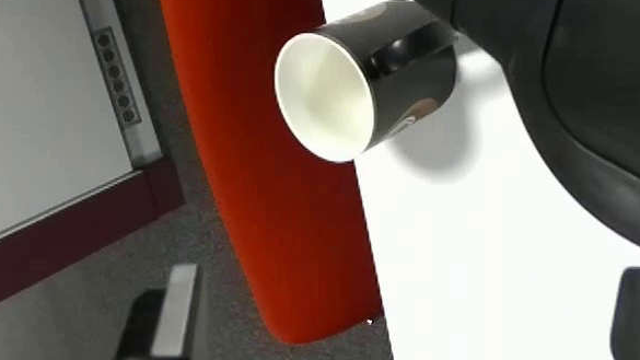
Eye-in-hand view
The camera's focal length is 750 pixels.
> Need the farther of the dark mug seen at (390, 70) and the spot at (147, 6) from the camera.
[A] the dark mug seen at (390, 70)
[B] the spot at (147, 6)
[B]
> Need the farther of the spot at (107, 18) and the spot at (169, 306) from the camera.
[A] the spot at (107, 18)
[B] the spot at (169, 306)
[A]
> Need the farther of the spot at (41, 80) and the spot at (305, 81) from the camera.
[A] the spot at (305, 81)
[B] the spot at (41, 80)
[B]
